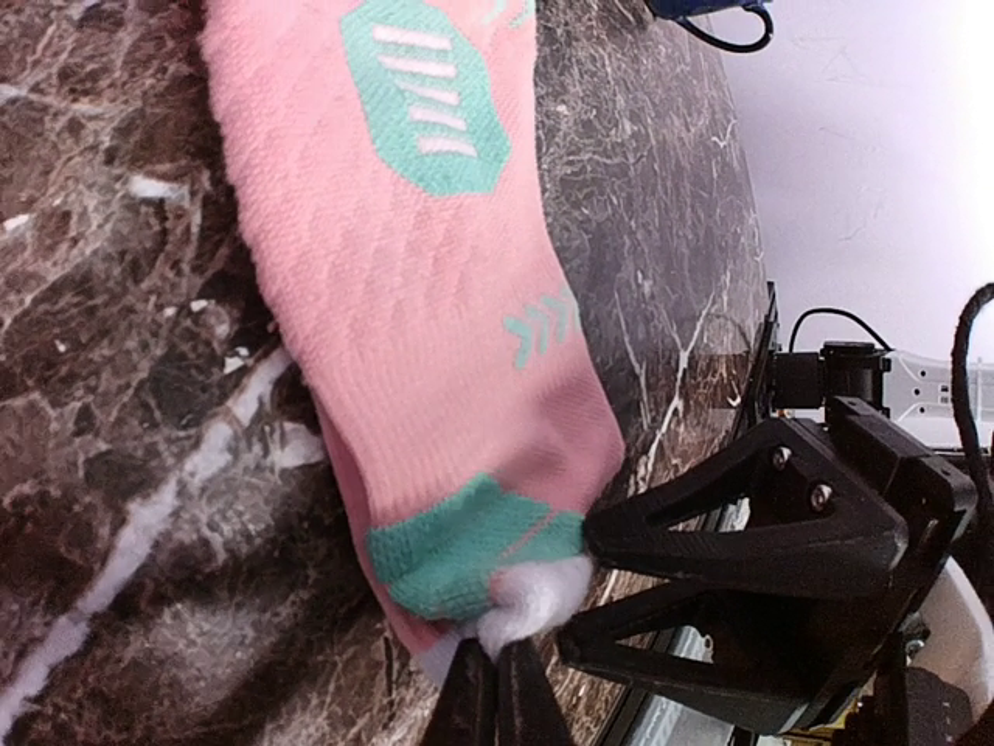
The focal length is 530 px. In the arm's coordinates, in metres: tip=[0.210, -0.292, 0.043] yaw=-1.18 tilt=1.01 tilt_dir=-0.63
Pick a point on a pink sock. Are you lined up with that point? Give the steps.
Pink sock: at (378, 117)
Where the gripper would land if lowered straight down: (424, 629)
Gap right in the image ~ -0.013 m
Gap up in the image ~ 0.103 m
Image right, in the arm's axes = (cos(yaw), sin(yaw)) = (cos(-1.18), sin(-1.18)) = (0.381, -0.925)
Image up, in the arm's axes = (-sin(yaw), cos(yaw)) = (0.925, 0.381)
Move = gap right * image right + gap up * image up = -0.013 * (0.381, -0.925) + 0.103 * (0.925, 0.381) = (0.090, 0.051) m
New position = tip + move = (0.210, -0.292) + (0.090, 0.051) = (0.300, -0.241) m
Distance to move = sqrt(0.090**2 + 0.051**2) = 0.103 m
Lined up (within 0.02 m)? 0.103 >= 0.02, so no
